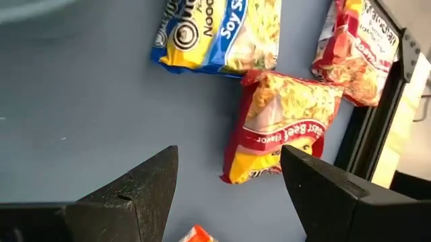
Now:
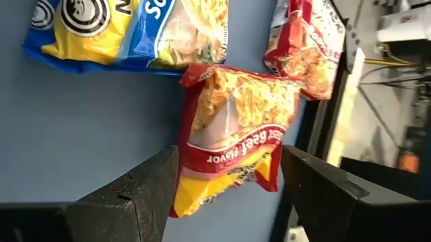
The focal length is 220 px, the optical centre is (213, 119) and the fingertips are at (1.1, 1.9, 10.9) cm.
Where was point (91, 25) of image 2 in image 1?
[189, 45]
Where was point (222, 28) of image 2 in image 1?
[274, 43]
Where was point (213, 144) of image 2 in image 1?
[262, 128]
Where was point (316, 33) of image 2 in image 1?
[363, 44]
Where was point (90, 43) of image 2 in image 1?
[187, 55]
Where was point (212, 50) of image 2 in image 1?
[265, 59]
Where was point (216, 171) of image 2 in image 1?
[263, 149]
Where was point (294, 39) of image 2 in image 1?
[339, 50]
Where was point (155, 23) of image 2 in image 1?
[227, 41]
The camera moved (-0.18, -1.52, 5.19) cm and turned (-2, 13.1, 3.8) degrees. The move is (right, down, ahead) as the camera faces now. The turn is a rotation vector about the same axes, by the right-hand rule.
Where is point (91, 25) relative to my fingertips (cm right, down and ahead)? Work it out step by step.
Same point in image 1: (189, 45)
Lens distortion: small
Corrected for the turn = (189, 45) rotated by (2, -13.1, -3.8) degrees = (130, 35)
Disparity in x = 130 - 91 = 39 px
Pixels from centre = 130 - 213 = -83 px
Depth = (focal length * move right - pixels from centre * move ahead) / disparity = (220 * (-0.18) - (-83) * 5.19) / 39 = (-39.6 - (-430.77)) / 39 = 391.17 / 39 = 10.0 cm
Right of the camera = (x - centre x) * depth / focal length = (91 - 213) * 10.0 / 220 = -5.5 cm
Down from the camera = (y - centre y) * depth / focal length = (25 - 119) * 10.0 / 220 = -4.3 cm
From the fingertips = (right, down, depth) - fingertips = (-5.5, -4.3, 10.0) - (1.1, 1.9, 10.9) = (-6.6, -6.2, -0.9) cm
Would closing now pinch that exact spot? no
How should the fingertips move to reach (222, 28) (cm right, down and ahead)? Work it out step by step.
Same point in image 1: (274, 43)
Lens distortion: small
Corrected for the turn = (274, 43) rotated by (2, -13.1, -3.8) degrees = (217, 35)
Disparity in y = 35 - 28 = 7 px, too small to triangulate
Depth ~ 14.9 cm
Right of the camera = (x - centre x) * depth / focal length = (222 - 213) * 14.9 / 220 = 0.6 cm
Down from the camera = (y - centre y) * depth / focal length = (28 - 119) * 14.9 / 220 = -6.2 cm
From the fingertips = (right, down, depth) - fingertips = (0.6, -6.2, 14.9) - (1.1, 1.9, 10.9) = (-0.5, -8.1, 4.0) cm
Would closing now pinch that exact spot? no
